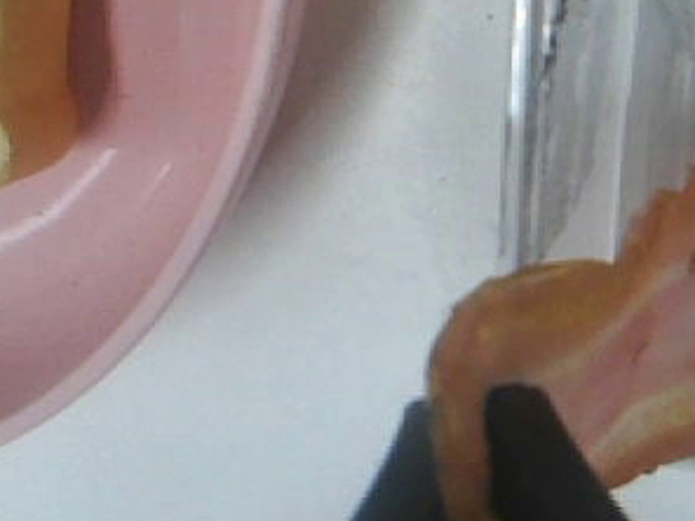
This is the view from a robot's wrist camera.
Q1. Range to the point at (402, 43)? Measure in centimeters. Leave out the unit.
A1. 17.2

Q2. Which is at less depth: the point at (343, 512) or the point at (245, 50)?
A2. point at (245, 50)

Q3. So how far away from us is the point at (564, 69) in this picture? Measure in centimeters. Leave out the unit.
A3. 16.4

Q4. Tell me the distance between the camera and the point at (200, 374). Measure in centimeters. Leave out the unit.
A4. 20.5

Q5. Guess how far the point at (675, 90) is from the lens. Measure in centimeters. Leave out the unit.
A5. 15.9

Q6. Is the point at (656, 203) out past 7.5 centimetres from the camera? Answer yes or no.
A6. yes

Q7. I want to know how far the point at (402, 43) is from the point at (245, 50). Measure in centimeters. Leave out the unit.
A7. 2.3

